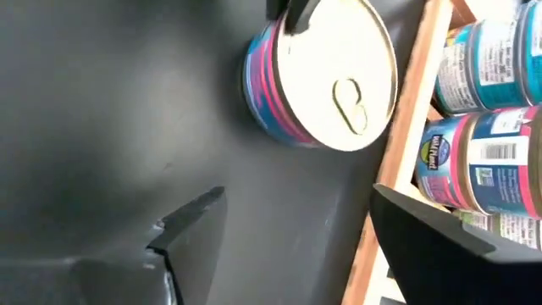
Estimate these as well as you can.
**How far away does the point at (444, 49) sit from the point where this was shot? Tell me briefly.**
About 248 mm.

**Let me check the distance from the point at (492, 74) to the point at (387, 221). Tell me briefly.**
207 mm

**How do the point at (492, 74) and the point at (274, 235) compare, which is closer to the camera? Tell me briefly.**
Going with the point at (274, 235).

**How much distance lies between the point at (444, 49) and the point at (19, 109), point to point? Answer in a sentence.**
That's roughly 303 mm.

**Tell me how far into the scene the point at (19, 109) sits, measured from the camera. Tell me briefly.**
Close to 109 mm.

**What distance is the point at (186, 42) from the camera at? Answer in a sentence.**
I'd say 144 mm.

